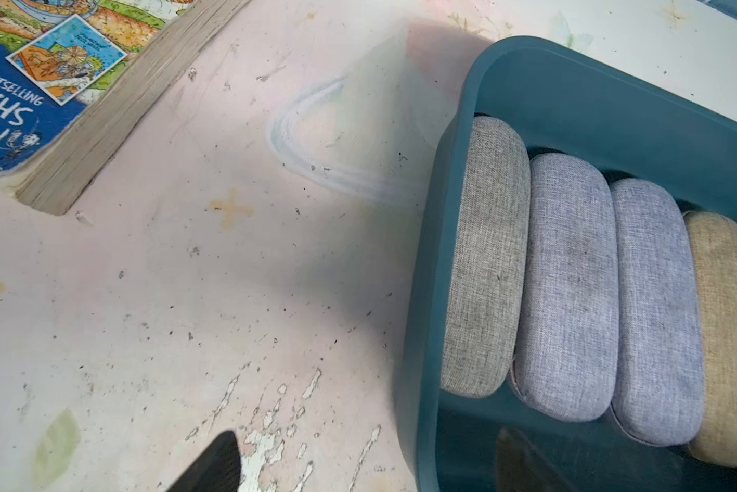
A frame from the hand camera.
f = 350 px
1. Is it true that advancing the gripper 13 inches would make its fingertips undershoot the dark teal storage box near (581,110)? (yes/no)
no
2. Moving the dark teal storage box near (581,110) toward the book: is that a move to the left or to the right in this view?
left
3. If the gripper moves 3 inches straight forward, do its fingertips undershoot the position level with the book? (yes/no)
yes
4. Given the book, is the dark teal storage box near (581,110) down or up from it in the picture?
down
